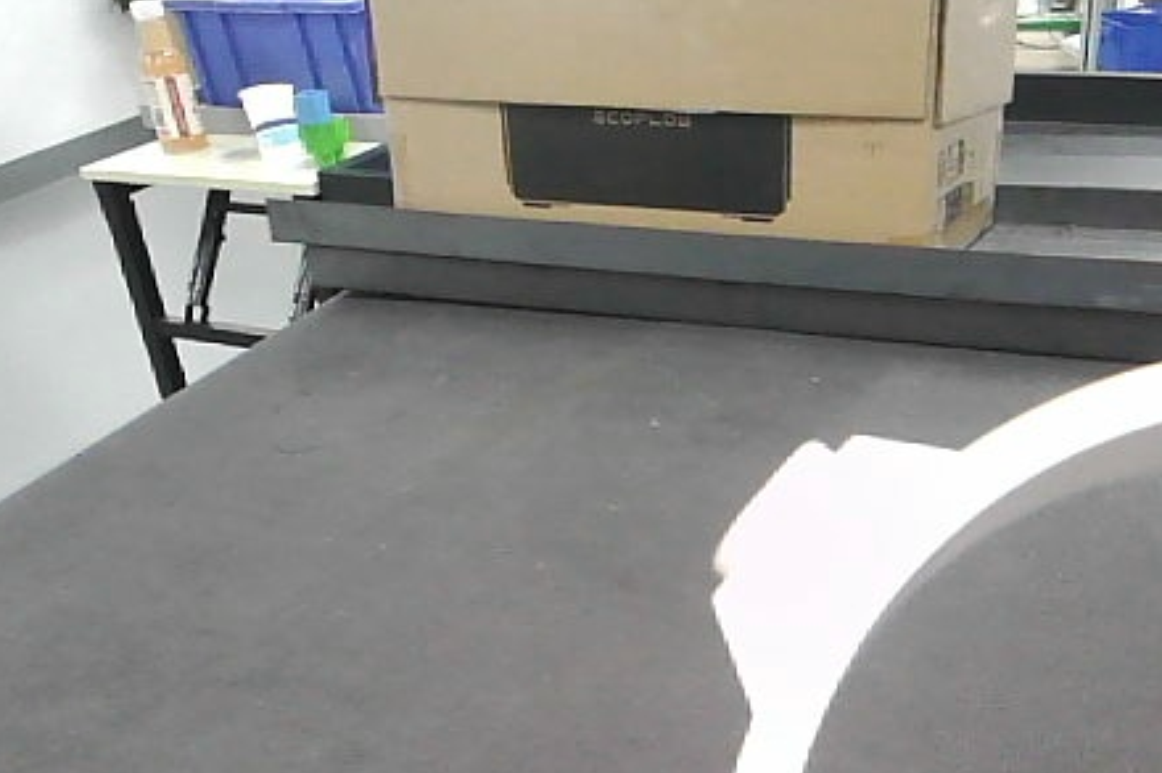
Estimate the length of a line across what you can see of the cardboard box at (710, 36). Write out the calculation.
True span ~ 50.4 cm
Edge pixels: (378, 36), (1012, 36)
Apparent span = 1012 - 378 = 634 px
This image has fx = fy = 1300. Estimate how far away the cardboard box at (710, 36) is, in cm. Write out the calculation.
Distance = focal length * true span / apparent span = 1300 * 50.4 / 634 = 103.3 cm
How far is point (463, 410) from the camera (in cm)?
94.5
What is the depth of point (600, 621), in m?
0.706
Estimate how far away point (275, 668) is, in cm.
68.4
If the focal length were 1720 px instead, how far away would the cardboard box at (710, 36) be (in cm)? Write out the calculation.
Distance = focal length * true span / apparent span = 1720 * 50.4 / 634 = 136.7 cm
